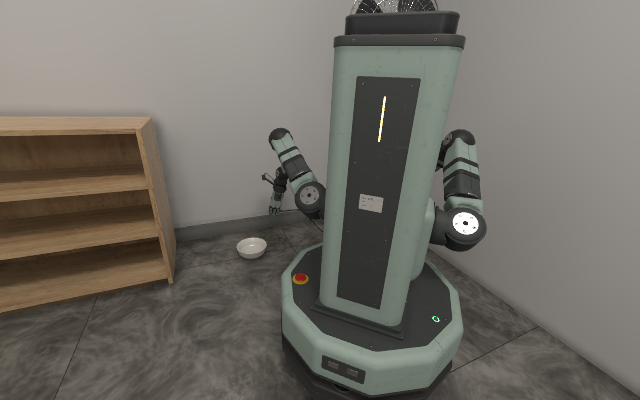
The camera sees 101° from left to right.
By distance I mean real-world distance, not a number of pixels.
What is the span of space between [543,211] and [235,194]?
1.314 metres

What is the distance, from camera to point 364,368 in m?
0.566

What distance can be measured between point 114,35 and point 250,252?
101.4 centimetres

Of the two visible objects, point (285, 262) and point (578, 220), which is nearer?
point (578, 220)

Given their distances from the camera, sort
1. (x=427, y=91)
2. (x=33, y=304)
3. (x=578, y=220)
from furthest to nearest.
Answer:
1. (x=33, y=304)
2. (x=578, y=220)
3. (x=427, y=91)

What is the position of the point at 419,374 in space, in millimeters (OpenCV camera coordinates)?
(219, 385, 587)

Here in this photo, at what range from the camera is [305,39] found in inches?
49.54

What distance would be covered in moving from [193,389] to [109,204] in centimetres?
87.2

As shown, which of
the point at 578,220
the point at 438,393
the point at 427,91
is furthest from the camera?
the point at 578,220

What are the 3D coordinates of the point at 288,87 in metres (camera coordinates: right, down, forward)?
(-0.155, -0.553, 1.309)

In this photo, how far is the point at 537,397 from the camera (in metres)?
0.747

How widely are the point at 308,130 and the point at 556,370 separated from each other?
1349mm

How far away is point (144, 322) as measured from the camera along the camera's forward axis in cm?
91.1

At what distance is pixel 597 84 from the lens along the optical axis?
0.763 m

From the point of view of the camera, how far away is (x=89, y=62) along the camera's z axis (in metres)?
0.986

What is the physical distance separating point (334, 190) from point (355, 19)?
0.300 metres

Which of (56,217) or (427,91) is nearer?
(427,91)

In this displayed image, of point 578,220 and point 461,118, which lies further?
point 461,118

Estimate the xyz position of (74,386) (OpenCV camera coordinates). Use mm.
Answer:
(-659, 500, 714)

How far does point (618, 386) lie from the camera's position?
0.787 meters

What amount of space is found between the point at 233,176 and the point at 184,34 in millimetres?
627

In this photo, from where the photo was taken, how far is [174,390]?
717 millimetres

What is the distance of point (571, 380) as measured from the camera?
0.797 meters
